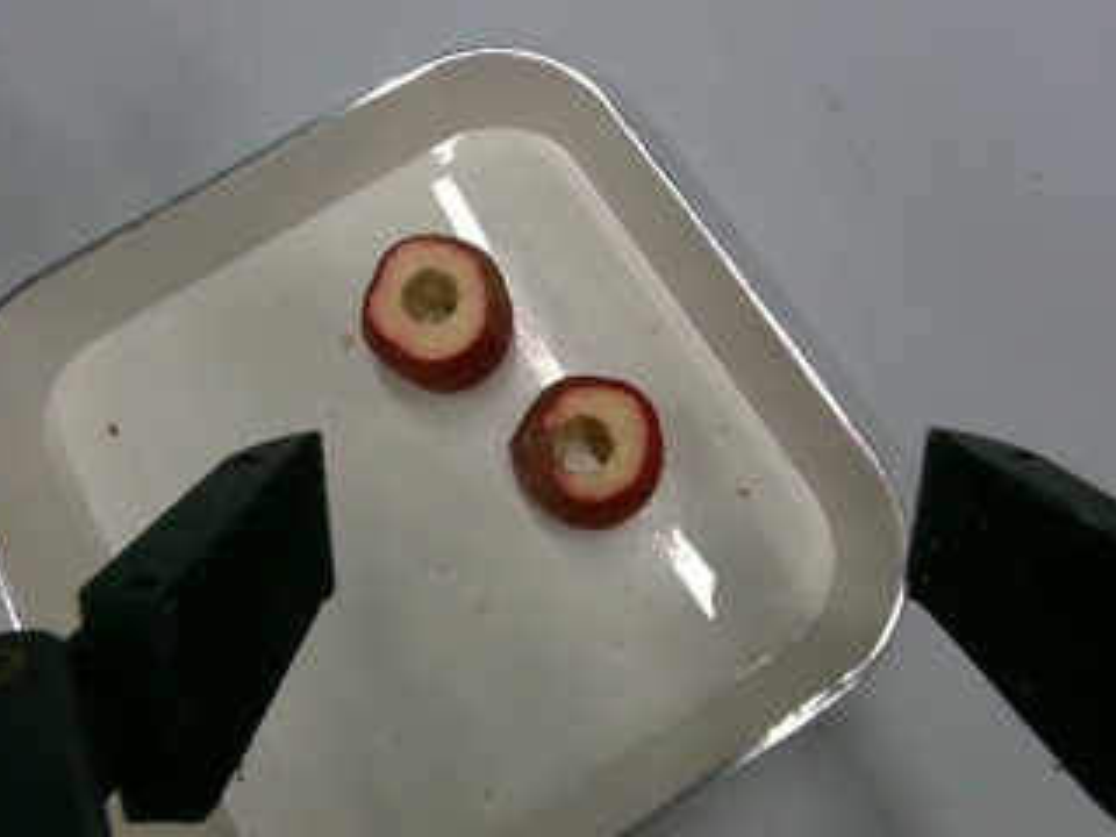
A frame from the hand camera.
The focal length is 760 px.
### What's the camera depth reading for the red cored fruit seen at 437,308, in millimeters? Roughly is fine. Just the number.
153

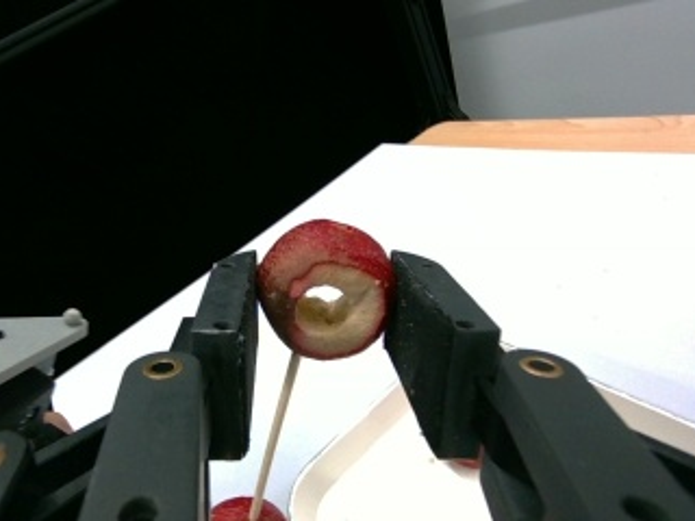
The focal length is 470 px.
### What's the camera depth reading for the red cored fruit seen at 324,257, in millimeters? Roughly is fine. Just the number.
89

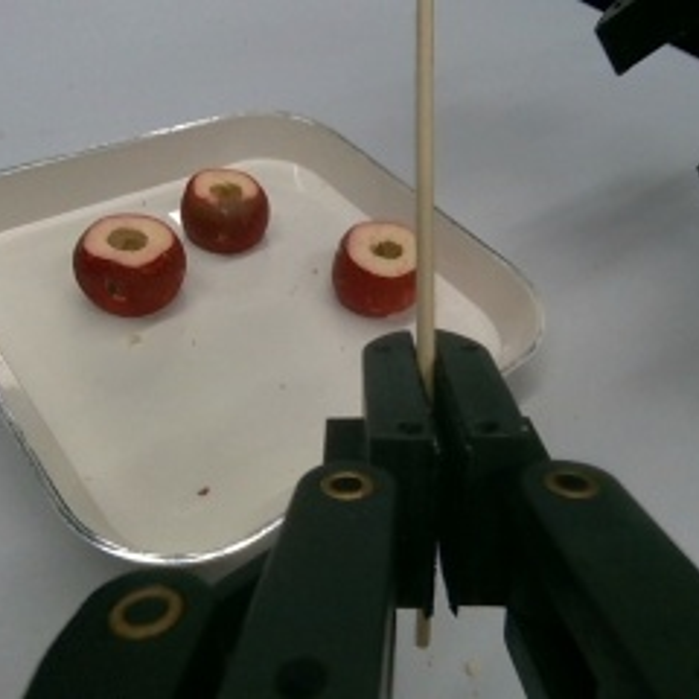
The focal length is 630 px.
### What's the camera depth reading for the white tray seen at 164,409, in millimeters? Roughly is fine. Just the number.
170

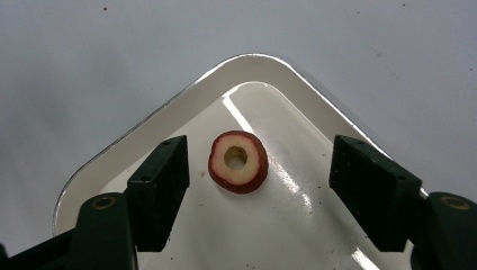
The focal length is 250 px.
### What's the camera depth reading for the red cored fruit seen at 237,159, in millimeters? Roughly is fine. Just the number.
126

